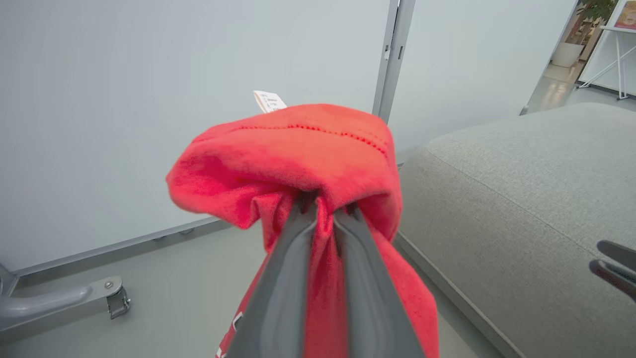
Estimate the camera's range to pixel 537,138. Use centimetres. Format: JSON
=> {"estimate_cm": 52.1}
Is it more than 23cm from the camera to pixel 203,317? Format: JSON
=> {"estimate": true}
For this image, is the camera closer to pixel 444,168 or not, when compared with pixel 172,236? Format: JSON
=> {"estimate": true}
Checking: how far is pixel 532,60 from my camera right now? Use centimetres. Format: JSON
=> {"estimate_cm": 100.8}
the depth at pixel 278,202? Use centimetres. Format: JSON
=> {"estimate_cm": 9.6}
What distance separates pixel 203,317 from pixel 172,236? Use centimetres. Format: JSON
=> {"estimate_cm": 27.3}
